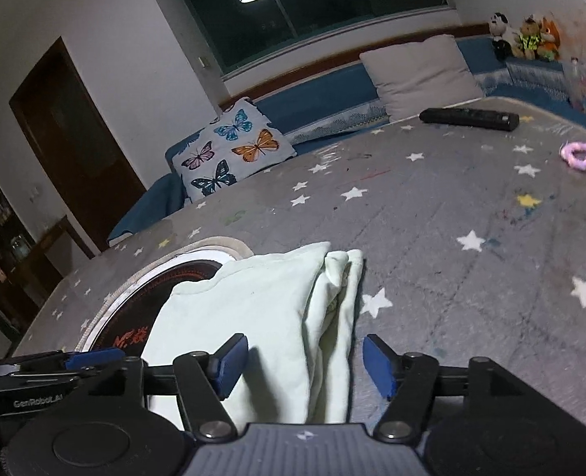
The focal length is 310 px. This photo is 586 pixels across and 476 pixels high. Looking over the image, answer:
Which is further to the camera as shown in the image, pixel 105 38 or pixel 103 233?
pixel 103 233

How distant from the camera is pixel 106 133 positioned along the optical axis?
6.304 ft

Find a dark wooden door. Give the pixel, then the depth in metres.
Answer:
[74,145], 2.092 metres

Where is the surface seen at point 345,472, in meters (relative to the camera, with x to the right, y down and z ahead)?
(0.009, 0.040, 0.040)

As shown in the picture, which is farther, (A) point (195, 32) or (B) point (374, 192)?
(A) point (195, 32)

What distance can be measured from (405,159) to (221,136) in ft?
4.788

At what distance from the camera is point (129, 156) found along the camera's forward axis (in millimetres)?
2030

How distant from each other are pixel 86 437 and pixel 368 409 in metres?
0.137

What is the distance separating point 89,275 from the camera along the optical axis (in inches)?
22.82

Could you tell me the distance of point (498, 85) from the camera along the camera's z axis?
1400 mm

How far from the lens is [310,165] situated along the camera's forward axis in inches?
18.59

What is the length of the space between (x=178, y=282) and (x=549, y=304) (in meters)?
0.372

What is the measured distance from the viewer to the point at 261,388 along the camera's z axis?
13.4cm

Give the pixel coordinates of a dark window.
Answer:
[317, 18]

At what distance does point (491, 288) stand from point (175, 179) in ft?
6.503

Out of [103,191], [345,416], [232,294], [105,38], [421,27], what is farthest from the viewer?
[103,191]

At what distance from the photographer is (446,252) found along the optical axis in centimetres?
20.5

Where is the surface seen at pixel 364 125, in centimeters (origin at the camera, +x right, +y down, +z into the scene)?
(40.7, -65.7, 165.8)

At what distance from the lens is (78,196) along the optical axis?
7.457ft
